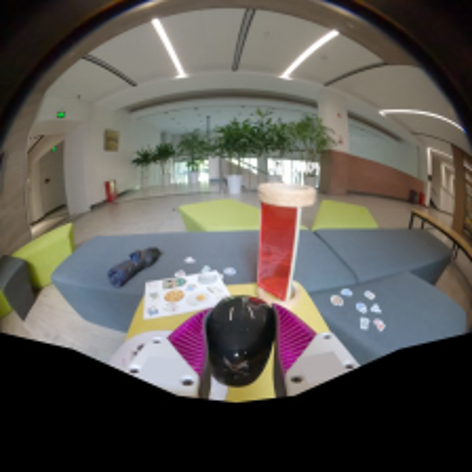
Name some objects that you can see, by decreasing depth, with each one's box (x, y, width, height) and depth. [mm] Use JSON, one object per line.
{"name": "green potted plant", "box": [177, 133, 32, 50], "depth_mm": 5292}
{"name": "green potted plant", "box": [152, 143, 23, 42], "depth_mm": 5261}
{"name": "green potted plant", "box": [131, 145, 23, 43], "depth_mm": 5232}
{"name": "white plant pot", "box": [303, 175, 13, 13], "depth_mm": 4117}
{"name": "red fire extinguisher box", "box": [105, 179, 13, 23], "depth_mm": 4009}
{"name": "framed wall picture", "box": [103, 131, 17, 21], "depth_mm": 3762}
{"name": "white plant pot", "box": [225, 175, 17, 19], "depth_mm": 3745}
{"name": "green potted plant", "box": [291, 116, 44, 69], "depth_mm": 3483}
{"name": "lime green ottoman", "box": [312, 200, 65, 30], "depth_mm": 1164}
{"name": "lime green ottoman", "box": [179, 200, 80, 32], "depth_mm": 1164}
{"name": "dark blue folded umbrella", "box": [107, 249, 53, 40], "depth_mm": 572}
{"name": "small round sticker", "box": [331, 295, 12, 11], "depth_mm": 435}

